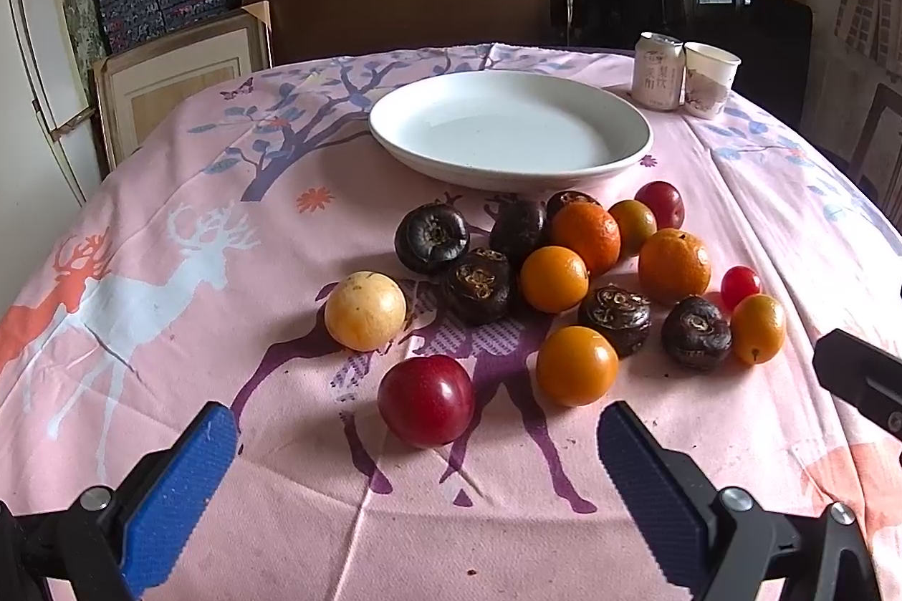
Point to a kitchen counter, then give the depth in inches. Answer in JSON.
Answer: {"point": null, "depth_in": null}
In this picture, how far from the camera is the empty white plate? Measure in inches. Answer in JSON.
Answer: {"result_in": 15.9}
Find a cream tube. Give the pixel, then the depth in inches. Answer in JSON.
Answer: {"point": null, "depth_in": null}
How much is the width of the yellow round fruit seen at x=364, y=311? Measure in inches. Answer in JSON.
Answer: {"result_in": 1.7}
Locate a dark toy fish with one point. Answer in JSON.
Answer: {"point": null}
